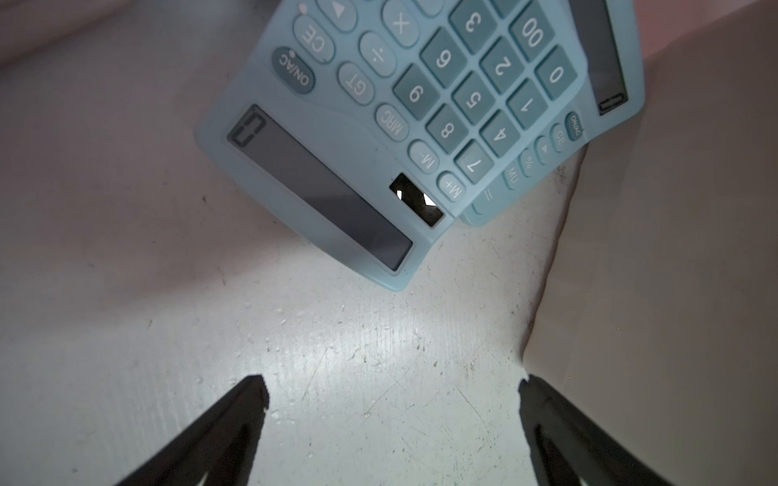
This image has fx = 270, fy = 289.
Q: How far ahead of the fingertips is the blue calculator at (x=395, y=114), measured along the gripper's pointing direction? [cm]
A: About 6.4 centimetres
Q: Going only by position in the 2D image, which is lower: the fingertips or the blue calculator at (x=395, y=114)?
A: The fingertips
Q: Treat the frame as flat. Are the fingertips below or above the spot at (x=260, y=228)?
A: Below
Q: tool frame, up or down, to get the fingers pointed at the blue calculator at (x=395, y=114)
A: Up
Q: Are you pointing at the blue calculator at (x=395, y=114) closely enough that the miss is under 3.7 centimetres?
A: No
